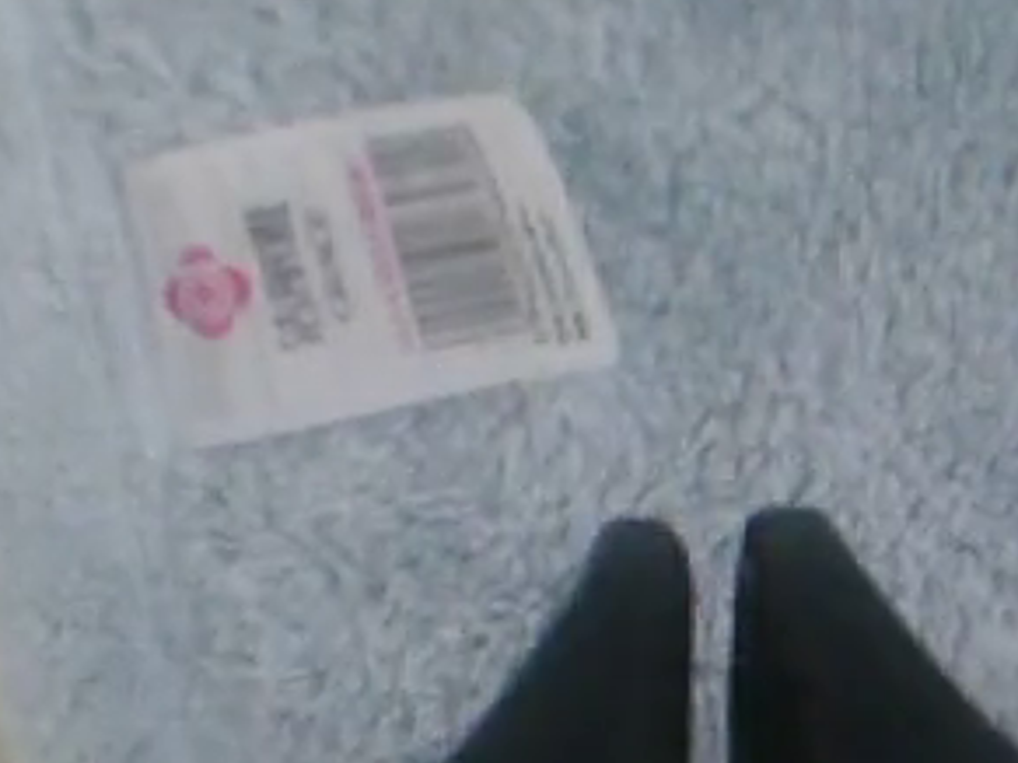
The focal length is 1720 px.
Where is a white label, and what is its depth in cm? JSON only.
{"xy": [369, 260], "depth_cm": 18.0}
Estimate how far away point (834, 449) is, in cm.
18.0
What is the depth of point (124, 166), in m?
0.179
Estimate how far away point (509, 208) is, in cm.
18.1
